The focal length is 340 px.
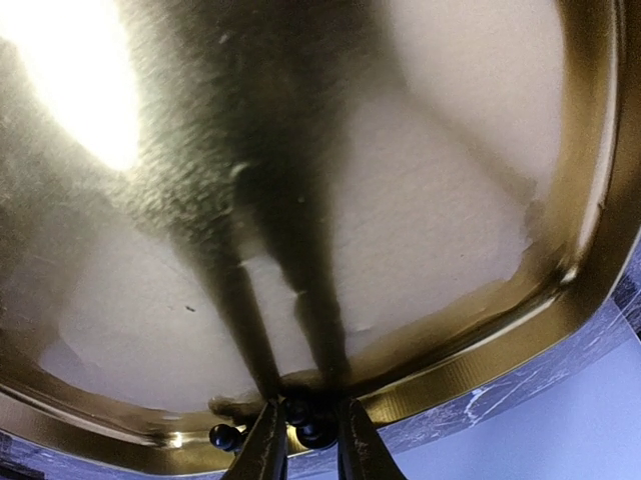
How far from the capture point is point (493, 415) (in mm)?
239

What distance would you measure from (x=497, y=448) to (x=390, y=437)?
0.183 m

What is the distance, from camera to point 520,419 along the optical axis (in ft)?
0.898

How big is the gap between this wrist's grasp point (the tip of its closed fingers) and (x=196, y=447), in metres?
0.057

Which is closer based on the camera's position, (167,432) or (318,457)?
(167,432)

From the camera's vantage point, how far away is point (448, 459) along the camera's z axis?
270 millimetres

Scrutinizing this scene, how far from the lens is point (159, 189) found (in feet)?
0.136

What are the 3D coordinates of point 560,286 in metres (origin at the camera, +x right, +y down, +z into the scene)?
(0.075, 0.014, 0.084)

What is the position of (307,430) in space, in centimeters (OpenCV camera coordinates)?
(-0.1, 5.3, 8.6)

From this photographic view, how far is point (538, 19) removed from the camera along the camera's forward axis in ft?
0.107

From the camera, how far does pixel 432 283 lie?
0.224 feet

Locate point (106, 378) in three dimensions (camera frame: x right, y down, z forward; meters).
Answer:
(-0.053, 0.036, 0.073)

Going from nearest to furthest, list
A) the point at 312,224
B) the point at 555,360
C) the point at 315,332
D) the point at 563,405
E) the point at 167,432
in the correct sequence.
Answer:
the point at 312,224 → the point at 315,332 → the point at 167,432 → the point at 555,360 → the point at 563,405

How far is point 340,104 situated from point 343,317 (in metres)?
0.045

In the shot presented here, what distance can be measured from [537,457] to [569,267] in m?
0.324

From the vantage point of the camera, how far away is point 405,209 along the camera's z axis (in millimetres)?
53

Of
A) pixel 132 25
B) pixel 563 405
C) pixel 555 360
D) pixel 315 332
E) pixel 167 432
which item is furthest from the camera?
pixel 563 405

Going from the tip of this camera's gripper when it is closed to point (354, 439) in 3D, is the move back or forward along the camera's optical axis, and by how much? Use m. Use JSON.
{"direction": "back", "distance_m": 0.023}

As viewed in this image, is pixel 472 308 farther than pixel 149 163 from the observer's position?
Yes

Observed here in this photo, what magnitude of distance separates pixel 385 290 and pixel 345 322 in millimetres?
12

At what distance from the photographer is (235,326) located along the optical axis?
65 mm

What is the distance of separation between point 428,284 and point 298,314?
27 millimetres

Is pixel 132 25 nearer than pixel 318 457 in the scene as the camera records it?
Yes

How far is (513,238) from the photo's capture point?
6.4 cm

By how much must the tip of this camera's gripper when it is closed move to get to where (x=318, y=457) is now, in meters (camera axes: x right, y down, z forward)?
(0.004, 0.083, 0.091)

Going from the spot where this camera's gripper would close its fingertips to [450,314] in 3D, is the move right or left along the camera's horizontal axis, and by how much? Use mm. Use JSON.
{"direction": "right", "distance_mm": 35}

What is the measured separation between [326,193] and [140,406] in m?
0.089
